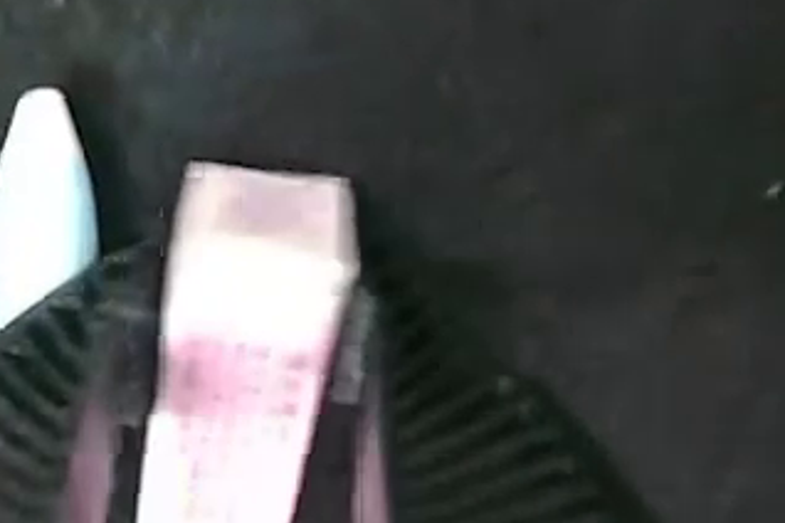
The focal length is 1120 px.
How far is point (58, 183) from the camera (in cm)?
11.7
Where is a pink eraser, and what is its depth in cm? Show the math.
Location: (220, 494)
Endpoints: (150, 403), (317, 424)
Size in pixels = √((317 - 150)² + (424 - 403)²) = 168 px
Physical size ≈ 1.8 cm
Depth = focal length × physical size / size in pixels = 1120 × 1.8 / 168 = 12.0 cm
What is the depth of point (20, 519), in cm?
9.0
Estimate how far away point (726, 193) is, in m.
0.116
